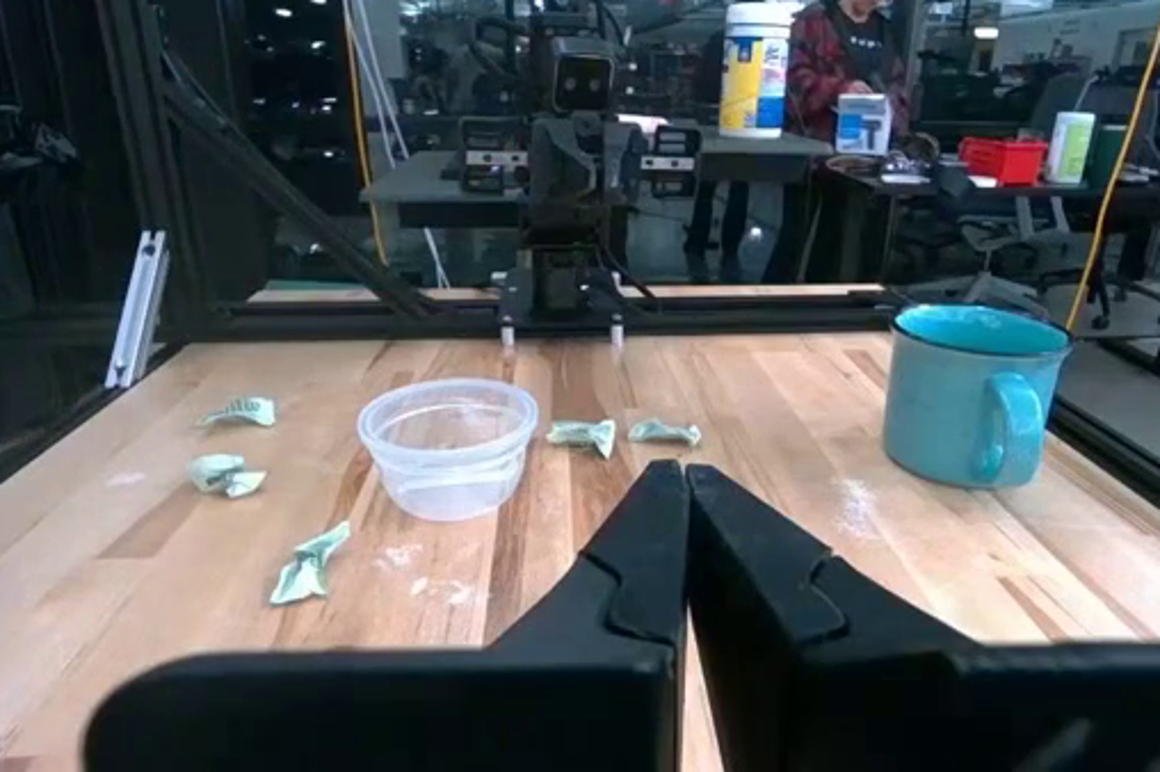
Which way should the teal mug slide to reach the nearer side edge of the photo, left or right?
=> Right
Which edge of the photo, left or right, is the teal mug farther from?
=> Left
